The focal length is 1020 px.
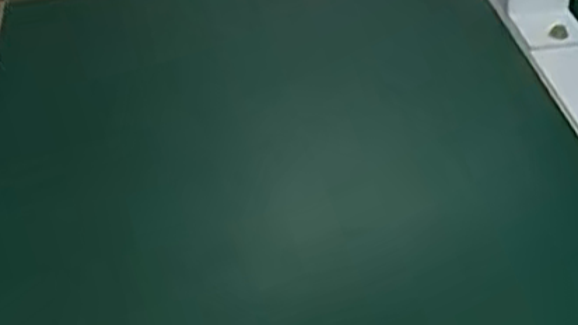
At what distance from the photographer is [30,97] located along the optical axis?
72.8cm

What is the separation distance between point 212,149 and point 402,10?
0.21 metres

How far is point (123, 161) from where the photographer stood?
0.76 metres

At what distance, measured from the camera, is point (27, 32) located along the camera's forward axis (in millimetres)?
671

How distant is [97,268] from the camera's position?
0.83m

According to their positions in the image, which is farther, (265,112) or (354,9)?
(265,112)

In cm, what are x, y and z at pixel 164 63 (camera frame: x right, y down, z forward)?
(-8.5, -6.9, 72.4)

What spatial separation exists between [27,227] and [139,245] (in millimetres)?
85

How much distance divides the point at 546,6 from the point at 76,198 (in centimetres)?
38.1

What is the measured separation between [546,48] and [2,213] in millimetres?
442

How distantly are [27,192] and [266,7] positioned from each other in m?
0.25

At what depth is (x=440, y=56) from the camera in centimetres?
65.0

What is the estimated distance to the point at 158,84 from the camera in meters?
0.71

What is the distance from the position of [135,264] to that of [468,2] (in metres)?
0.34

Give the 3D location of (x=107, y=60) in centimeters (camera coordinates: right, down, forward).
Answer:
(-11.8, -6.7, 69.4)

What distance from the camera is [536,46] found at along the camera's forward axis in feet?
1.91

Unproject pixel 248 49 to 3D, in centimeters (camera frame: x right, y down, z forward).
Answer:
(-2.6, -7.4, 67.8)

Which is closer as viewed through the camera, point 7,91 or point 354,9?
point 354,9

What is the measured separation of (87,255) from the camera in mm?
818

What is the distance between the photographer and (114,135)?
0.74m
